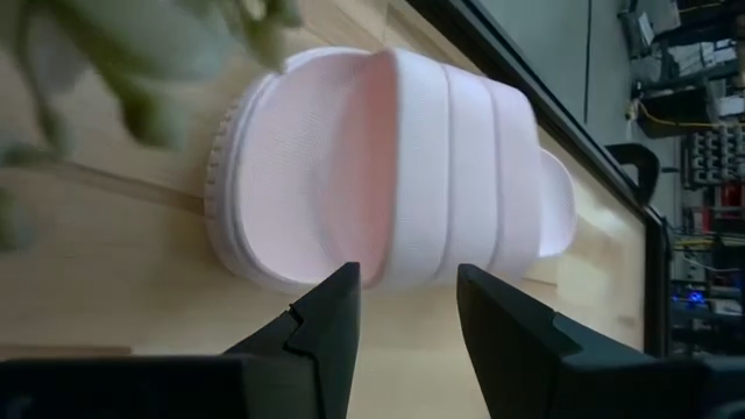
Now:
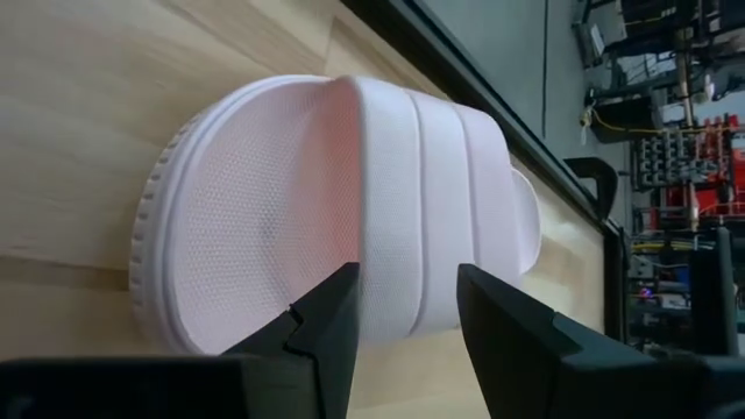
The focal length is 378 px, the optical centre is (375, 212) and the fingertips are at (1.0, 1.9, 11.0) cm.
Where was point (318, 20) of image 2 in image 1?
[373, 4]
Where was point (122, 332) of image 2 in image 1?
[200, 252]
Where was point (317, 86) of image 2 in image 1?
[359, 58]
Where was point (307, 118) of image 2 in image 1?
[350, 86]
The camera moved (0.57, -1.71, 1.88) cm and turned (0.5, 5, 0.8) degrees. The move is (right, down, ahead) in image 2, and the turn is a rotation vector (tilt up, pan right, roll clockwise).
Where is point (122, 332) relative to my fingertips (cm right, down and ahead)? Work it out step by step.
In image 1: (200, 252)
Lens distortion: small
With the camera's turn undone = (200, 252) rotated by (-0.5, -5, -0.8) degrees = (159, 260)
Shift in y = 260 − 332 = -72 px
Pixels from centre = 260 − 212 = 48 px
Depth = (focal length × move down − pixels from centre × move ahead) / shift = (378 × (-1.71) − 48 × 1.88) / (-72) = (-646.38 − 90.24) / (-72) = -736.62 / (-72) = 10.2 cm
Right of the camera = (x − centre x) × depth / focal length = (122 − 375) × 10.2 / 378 = -6.8 cm
Down from the camera = (y − centre y) × depth / focal length = (332 − 212) × 10.2 / 378 = 3.2 cm
From the fingertips = (right, down, depth) − fingertips = (-6.8, 3.2, 10.2) − (1.0, 1.9, 11.0) = (-7.8, 1.3, -0.8) cm
Is that point where the fingertips would close? no
